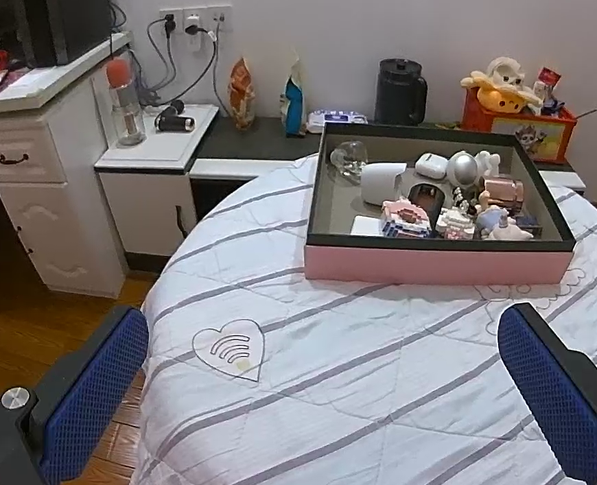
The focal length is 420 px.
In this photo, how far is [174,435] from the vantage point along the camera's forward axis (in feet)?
0.998

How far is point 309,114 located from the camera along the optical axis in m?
1.347

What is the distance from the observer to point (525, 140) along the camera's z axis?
110.9 centimetres

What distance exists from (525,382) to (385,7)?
1.282 metres

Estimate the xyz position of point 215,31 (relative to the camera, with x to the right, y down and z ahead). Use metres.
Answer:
(-0.271, -0.660, 1.207)

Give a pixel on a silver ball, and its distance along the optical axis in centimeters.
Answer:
(461,168), 50.5 centimeters

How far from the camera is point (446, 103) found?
1301 mm

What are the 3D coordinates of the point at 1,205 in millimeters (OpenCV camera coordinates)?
(-1464, -127, 1703)

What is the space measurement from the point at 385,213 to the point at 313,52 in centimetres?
98.3

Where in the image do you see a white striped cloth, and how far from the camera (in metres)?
(397, 392), 0.327 metres

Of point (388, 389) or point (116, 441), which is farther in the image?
point (116, 441)

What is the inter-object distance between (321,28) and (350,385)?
114.7 cm

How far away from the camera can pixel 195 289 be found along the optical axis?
1.361ft

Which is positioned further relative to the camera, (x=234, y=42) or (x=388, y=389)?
(x=234, y=42)

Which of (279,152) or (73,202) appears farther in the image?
(279,152)

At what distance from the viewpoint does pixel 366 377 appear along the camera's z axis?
33.9cm

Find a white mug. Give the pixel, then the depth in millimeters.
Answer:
(381, 184), 481 millimeters

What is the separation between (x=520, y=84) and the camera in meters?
1.005

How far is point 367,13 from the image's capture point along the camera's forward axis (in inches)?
44.69

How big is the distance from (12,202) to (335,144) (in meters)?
1.020
